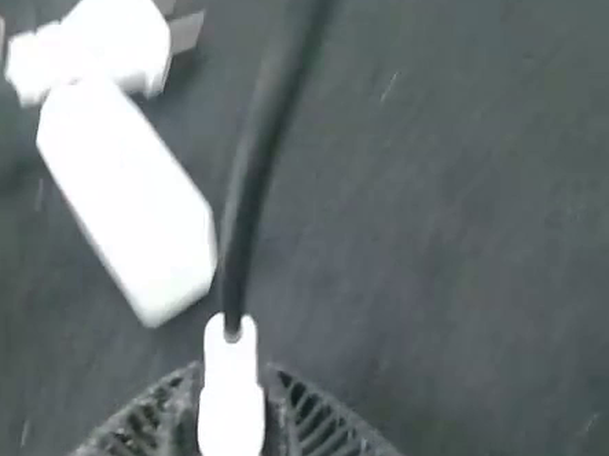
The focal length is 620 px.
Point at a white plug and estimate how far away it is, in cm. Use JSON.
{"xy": [230, 412], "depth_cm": 11.9}
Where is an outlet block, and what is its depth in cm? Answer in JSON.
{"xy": [125, 221], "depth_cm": 14.2}
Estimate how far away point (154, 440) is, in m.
0.107
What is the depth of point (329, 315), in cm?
16.7
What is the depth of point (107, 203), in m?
0.143
